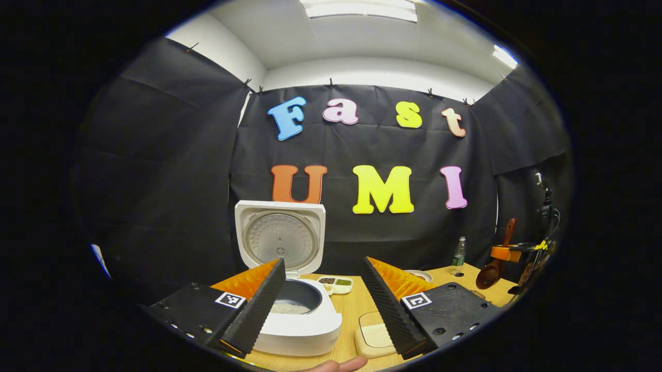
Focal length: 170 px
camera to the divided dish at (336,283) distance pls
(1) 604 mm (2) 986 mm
(1)
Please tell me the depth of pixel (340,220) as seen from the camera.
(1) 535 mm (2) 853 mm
(2)
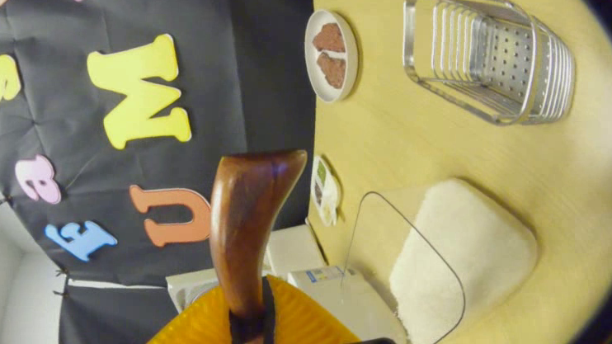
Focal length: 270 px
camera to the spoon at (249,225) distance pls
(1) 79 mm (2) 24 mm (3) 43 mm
(1)
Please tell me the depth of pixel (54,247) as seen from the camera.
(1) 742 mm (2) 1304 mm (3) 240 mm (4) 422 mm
(1)
